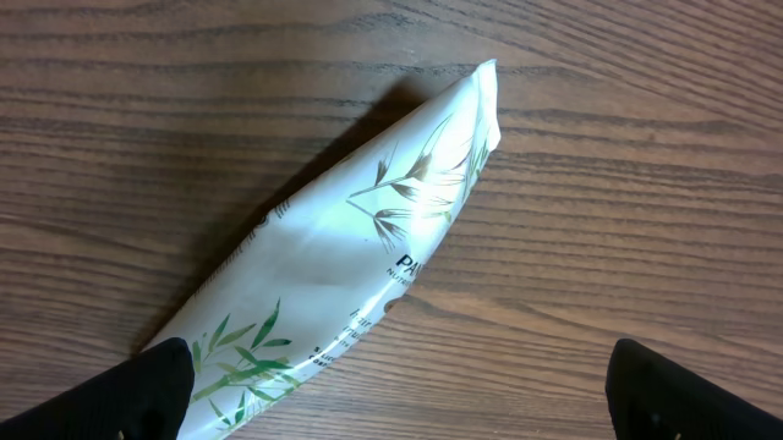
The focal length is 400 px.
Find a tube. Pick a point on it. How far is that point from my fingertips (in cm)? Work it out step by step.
Where the fingertips would meet: pixel (389, 362), depth: about 9.5 cm
Tube: pixel (313, 276), depth: about 14.7 cm
Forward = object depth - fingertip depth = 14.7 - 9.5 = 5.2 cm
Right of the fingertips: about -2.9 cm
Down from the fingertips: about -1.3 cm
Distance = sqrt(forward^2 + right^2 + down^2) = sqrt(5.2^2 + (-2.9)^2 + (-1.3)^2) = 6.1 cm
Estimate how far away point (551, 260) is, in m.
0.214
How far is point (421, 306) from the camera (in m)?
0.209
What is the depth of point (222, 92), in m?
0.164
